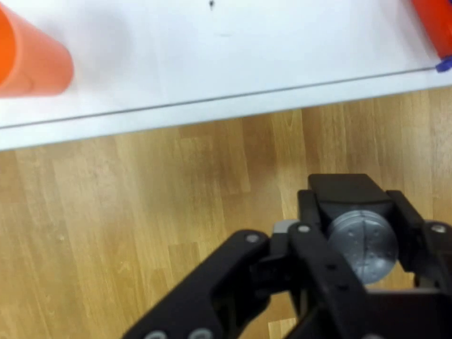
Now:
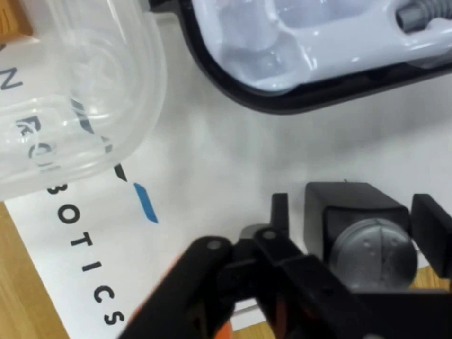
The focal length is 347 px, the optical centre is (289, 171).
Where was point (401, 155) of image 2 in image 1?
out of view
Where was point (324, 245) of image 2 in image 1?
moved
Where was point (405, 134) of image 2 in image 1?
out of view
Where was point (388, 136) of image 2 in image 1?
out of view
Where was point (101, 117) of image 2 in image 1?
out of view
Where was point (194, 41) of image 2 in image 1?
out of view
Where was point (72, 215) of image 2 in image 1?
out of view
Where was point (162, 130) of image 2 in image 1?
out of view
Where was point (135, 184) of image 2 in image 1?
out of view
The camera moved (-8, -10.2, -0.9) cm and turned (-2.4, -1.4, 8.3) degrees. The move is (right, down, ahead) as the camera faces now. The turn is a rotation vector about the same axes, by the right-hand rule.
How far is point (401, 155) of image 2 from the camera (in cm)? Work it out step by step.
In image 1: out of view, so can't triangulate
Estimated depth ≈ 19.0 cm
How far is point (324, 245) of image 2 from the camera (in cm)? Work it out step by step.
In image 1: it moved, so can't triangulate
Estimated depth ≈ 13.7 cm
